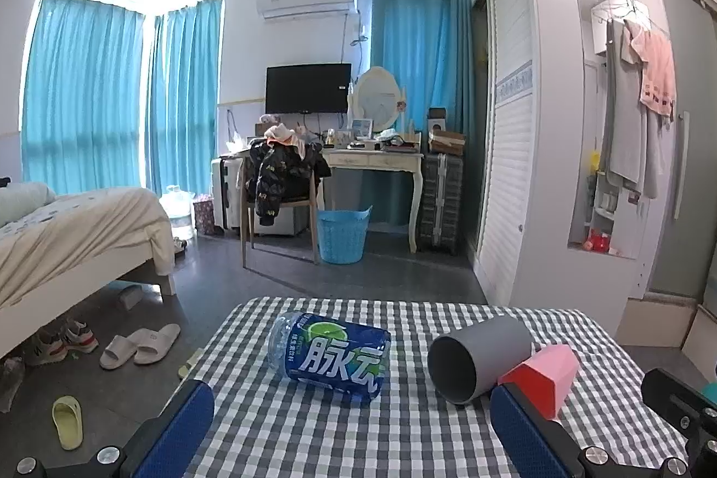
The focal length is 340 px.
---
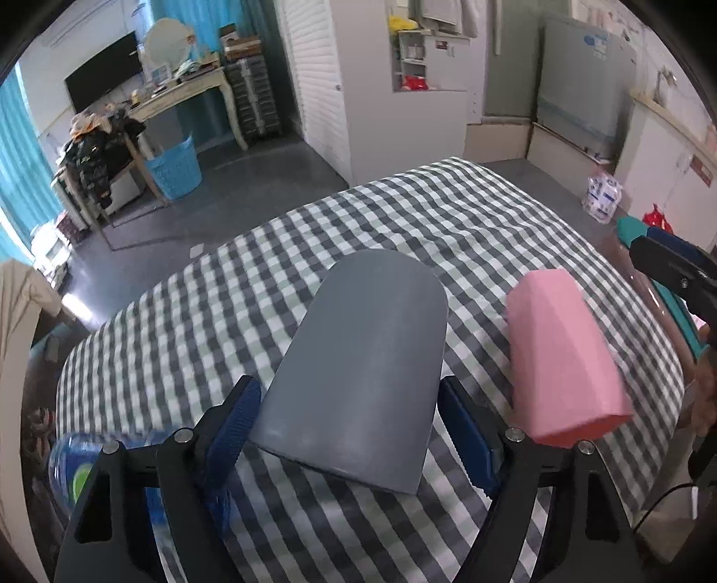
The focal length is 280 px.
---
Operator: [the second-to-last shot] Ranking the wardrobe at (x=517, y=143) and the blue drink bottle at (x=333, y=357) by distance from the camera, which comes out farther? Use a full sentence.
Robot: For the wardrobe at (x=517, y=143) versus the blue drink bottle at (x=333, y=357), the deeper object is the wardrobe.
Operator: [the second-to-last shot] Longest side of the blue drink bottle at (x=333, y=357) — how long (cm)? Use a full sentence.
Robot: In the real world, the longest dimension of the blue drink bottle at (x=333, y=357) is about 11.5 cm.
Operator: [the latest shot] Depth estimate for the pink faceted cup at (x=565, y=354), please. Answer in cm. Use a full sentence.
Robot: The depth of the pink faceted cup at (x=565, y=354) is 8.5 cm.
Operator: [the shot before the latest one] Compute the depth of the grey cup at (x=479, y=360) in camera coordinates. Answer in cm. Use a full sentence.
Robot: From the lens, the grey cup at (x=479, y=360) is about 28.5 cm away.
